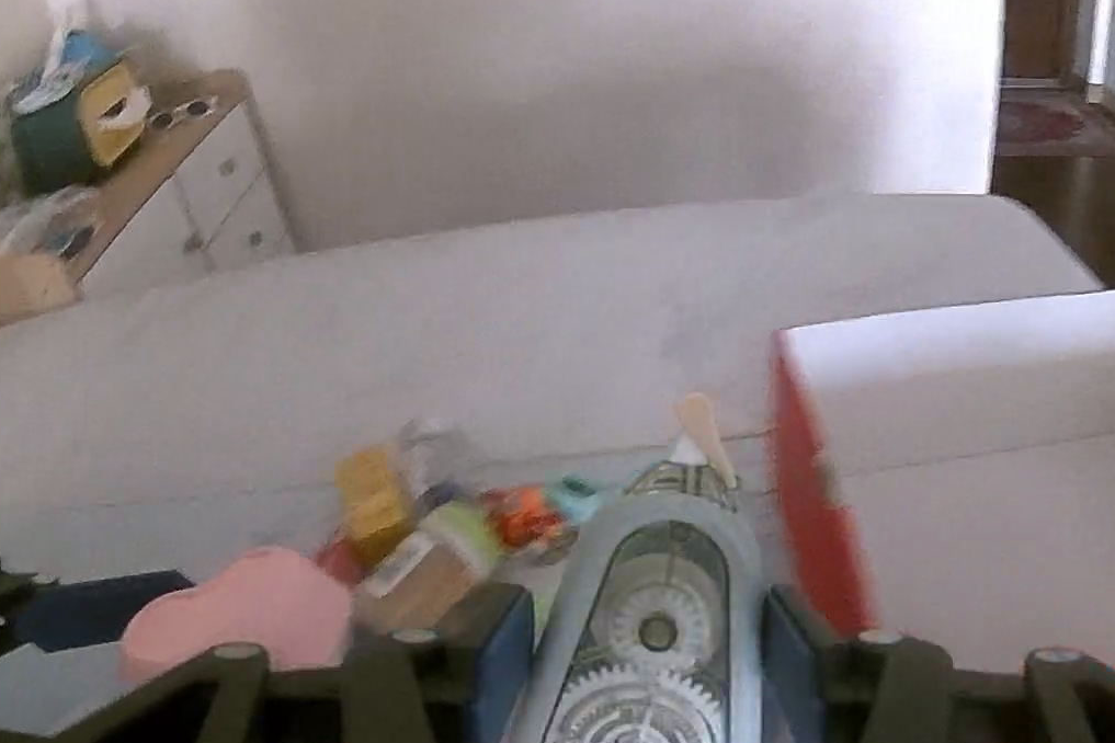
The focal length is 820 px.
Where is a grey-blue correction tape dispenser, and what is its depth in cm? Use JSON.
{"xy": [641, 684], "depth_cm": 11.4}
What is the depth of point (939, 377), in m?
0.386
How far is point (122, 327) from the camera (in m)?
0.634
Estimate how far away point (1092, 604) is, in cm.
34.6
